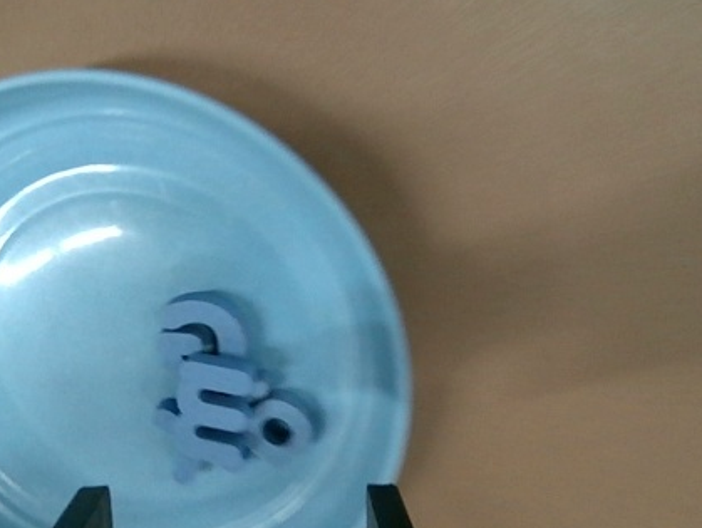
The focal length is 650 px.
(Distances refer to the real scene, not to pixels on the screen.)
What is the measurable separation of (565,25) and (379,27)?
5.2cm

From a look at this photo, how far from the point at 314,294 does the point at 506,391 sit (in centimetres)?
7.3

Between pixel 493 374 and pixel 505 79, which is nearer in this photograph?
pixel 505 79

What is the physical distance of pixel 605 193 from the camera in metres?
0.20

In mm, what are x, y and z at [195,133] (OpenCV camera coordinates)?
(-47, -39, 192)

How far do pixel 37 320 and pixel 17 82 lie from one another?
88mm

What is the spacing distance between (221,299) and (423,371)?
0.07 meters

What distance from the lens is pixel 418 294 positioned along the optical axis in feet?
0.71

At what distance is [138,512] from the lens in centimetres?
24.0

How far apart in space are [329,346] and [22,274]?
0.11m

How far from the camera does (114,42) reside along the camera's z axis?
200 millimetres

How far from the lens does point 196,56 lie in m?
0.20

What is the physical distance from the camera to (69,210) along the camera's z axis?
0.692 ft

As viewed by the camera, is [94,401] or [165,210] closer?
[165,210]

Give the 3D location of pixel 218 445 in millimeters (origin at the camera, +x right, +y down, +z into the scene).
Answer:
(-46, 63, 221)

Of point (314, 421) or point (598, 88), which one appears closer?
point (598, 88)

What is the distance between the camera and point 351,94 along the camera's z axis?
0.20m

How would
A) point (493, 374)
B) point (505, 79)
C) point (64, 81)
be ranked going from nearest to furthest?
point (64, 81) < point (505, 79) < point (493, 374)

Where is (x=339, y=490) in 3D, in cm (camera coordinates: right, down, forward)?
(-0.4, 7.6, 21.8)

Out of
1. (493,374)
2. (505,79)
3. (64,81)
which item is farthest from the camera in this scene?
(493,374)

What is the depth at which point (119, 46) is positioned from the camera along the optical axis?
20.0 cm

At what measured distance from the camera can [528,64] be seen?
0.20 metres

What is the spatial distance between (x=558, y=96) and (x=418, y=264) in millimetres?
65
